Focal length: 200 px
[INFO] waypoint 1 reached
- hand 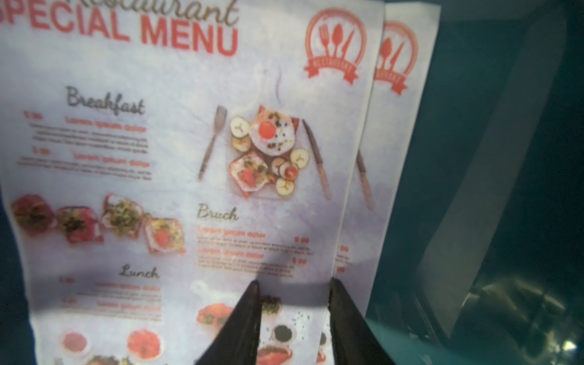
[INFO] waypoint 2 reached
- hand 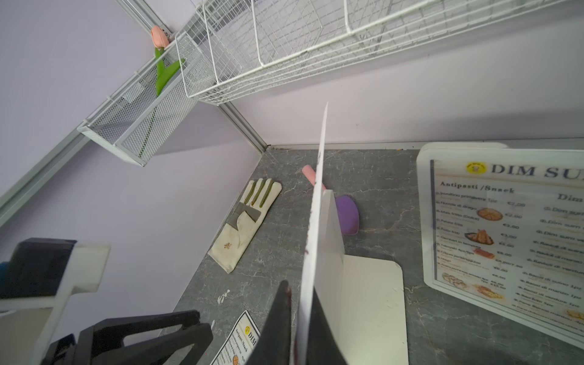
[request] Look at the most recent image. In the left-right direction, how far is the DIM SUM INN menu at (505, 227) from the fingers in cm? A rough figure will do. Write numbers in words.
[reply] Nineteen centimetres to the right
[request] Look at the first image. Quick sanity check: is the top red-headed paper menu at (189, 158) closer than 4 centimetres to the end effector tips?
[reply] No
